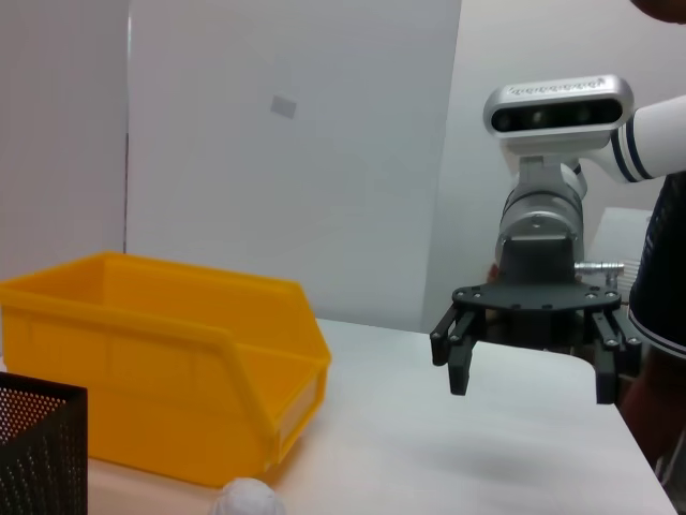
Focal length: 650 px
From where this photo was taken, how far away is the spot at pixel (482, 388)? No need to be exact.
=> 67 centimetres.
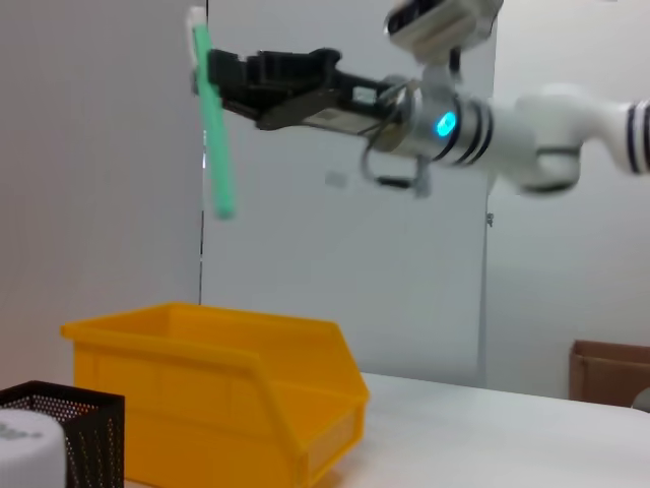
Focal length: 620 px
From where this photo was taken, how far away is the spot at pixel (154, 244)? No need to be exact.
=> 80 centimetres.
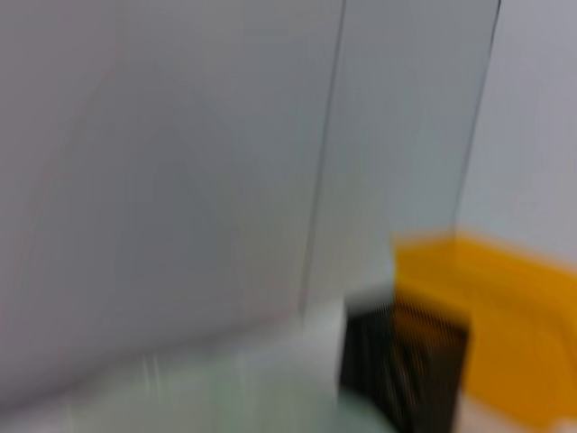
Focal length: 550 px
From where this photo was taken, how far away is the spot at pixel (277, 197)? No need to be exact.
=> 59 centimetres.
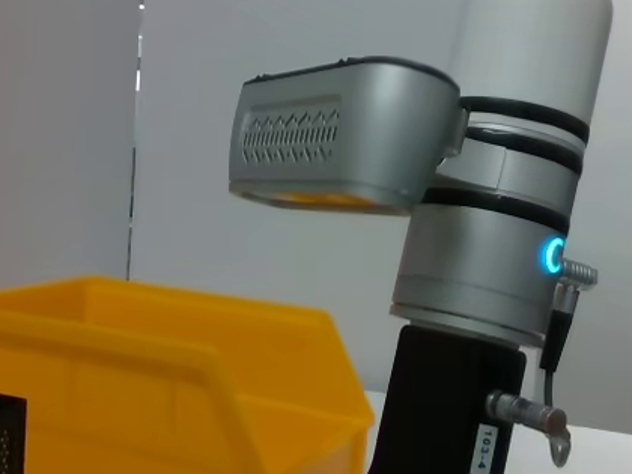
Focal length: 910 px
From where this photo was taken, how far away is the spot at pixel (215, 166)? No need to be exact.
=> 90 centimetres.
